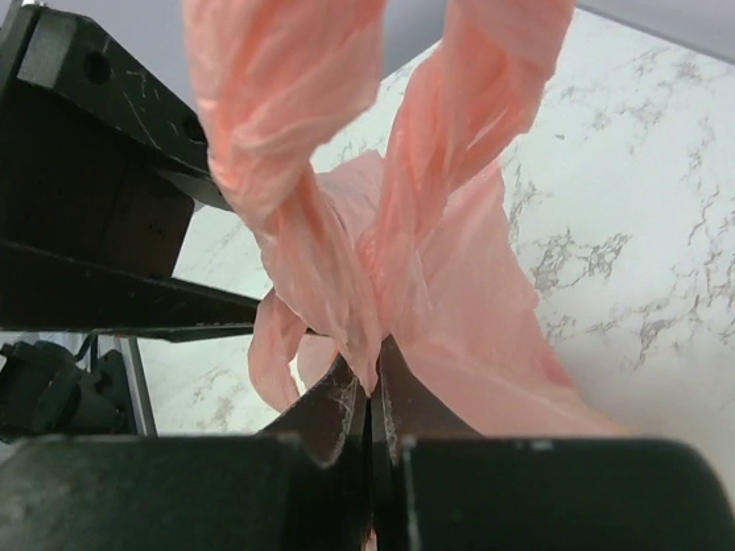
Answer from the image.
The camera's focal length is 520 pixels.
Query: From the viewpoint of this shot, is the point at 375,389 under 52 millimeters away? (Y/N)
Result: N
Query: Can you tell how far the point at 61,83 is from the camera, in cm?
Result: Estimated at 12.6 centimeters.
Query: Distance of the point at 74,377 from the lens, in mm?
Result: 502 millimeters, roughly.
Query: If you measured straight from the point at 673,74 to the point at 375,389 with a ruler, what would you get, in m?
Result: Somewhere around 0.590 meters.
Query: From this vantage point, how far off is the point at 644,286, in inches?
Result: Depth: 16.6 inches.
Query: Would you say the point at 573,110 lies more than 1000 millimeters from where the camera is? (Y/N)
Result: N
